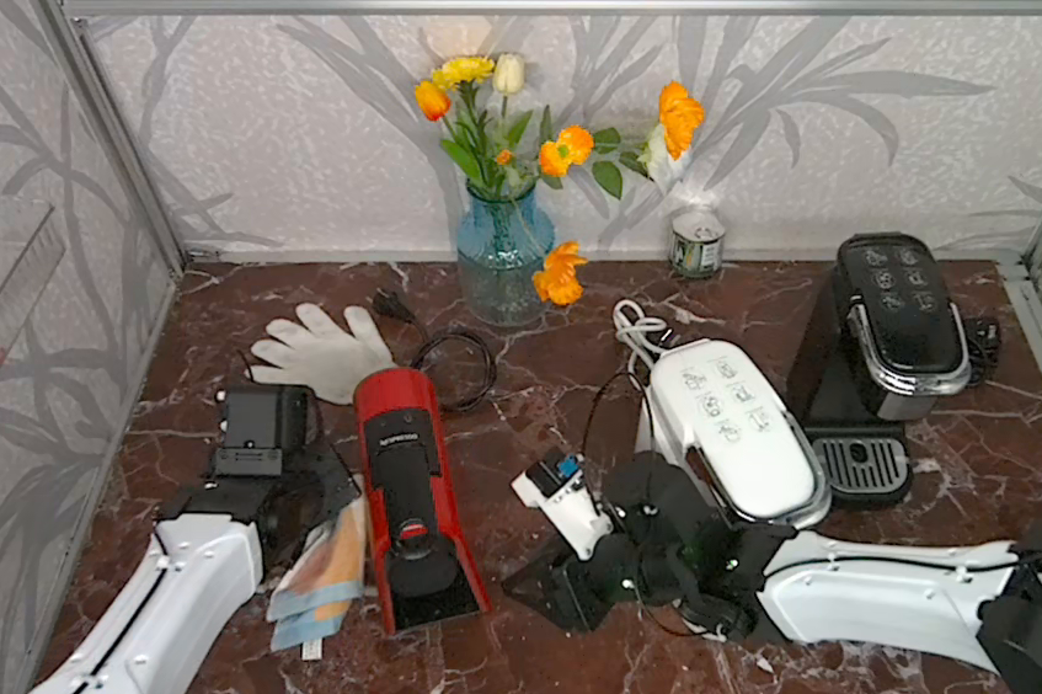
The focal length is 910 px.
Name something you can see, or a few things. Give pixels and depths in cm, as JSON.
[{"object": "blue glass vase with flowers", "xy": [508, 265], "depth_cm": 107.8}, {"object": "small green can", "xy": [698, 240], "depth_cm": 118.0}, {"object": "black coffee machine", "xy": [876, 345], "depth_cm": 84.4}, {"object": "white power cable", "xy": [636, 327], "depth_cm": 111.2}]
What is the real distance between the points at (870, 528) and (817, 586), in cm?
41.4
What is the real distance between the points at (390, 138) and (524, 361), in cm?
32.4
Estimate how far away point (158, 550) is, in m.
0.569
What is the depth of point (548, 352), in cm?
113.7
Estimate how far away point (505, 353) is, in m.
1.140
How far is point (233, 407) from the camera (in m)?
0.685
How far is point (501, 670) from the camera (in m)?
0.885
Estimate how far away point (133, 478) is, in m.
1.019
